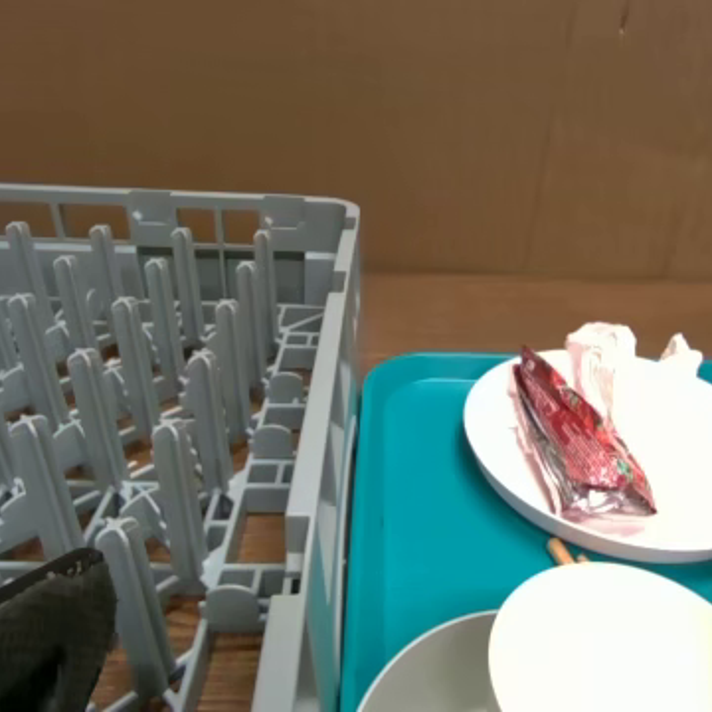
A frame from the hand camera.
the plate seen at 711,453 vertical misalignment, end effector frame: 15.5 centimeters down
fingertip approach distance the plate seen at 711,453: 25.9 centimeters
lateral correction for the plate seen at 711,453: right
